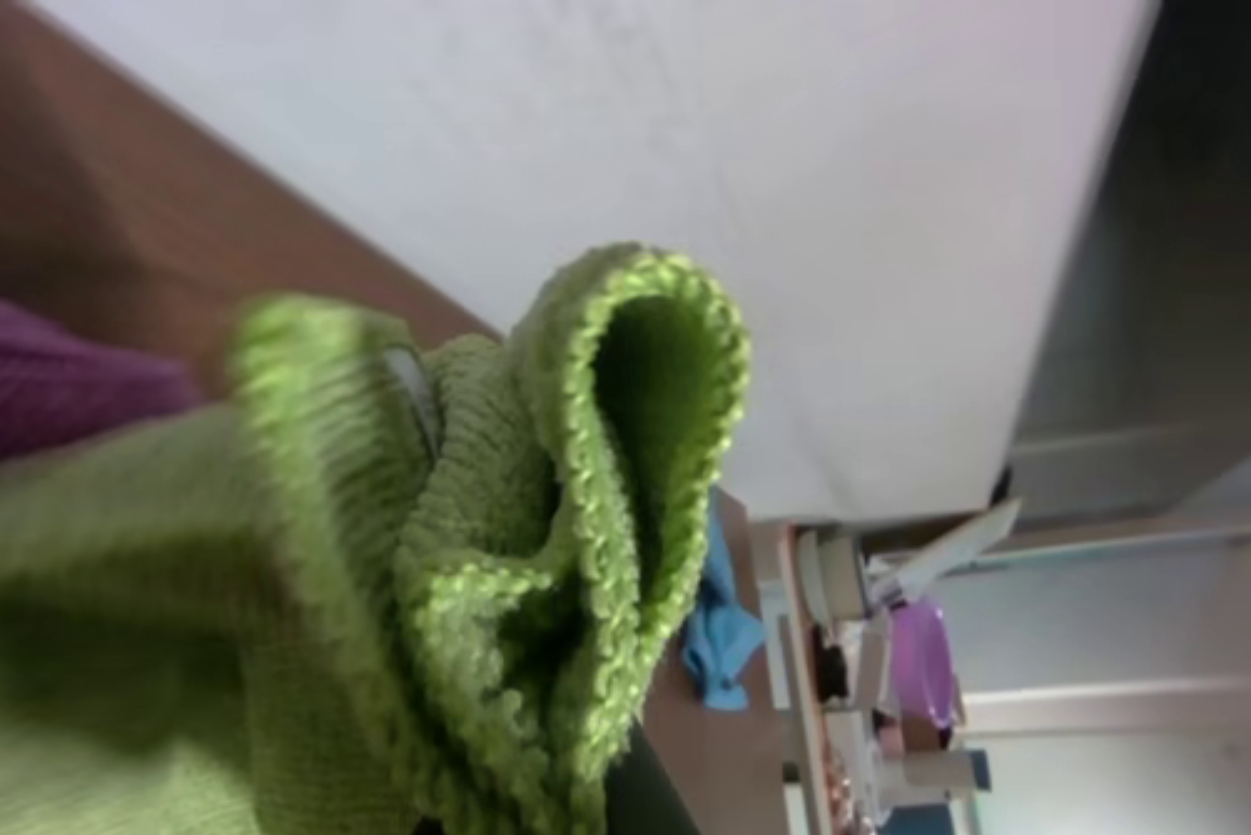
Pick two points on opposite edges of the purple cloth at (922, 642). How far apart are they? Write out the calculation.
True size ≈ 26.5 cm
Edge pixels: (922, 599), (922, 714)
Apparent size = 714 − 599 = 115 px
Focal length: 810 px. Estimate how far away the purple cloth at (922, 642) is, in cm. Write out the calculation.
Depth = focal length × true size ÷ apparent size = 810 × 26.5 ÷ 115 = 186.7 cm
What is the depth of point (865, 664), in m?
1.475
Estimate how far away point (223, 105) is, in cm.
32.4
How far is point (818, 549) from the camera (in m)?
1.533
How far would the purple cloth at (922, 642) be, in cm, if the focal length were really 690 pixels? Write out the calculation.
Depth = focal length × true size ÷ apparent size = 690 × 26.5 ÷ 115 = 159.0 cm
